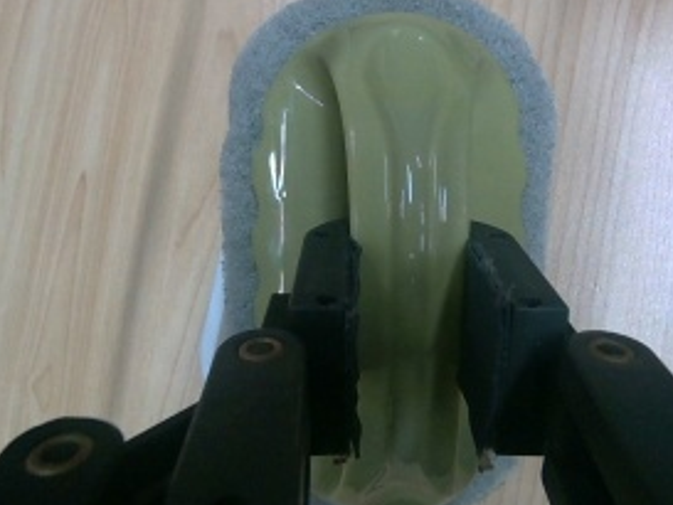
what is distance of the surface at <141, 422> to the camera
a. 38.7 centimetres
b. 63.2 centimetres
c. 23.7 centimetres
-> c
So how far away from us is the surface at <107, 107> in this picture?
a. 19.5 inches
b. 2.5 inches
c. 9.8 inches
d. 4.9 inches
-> c
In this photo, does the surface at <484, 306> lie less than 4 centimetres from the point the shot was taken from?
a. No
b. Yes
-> a
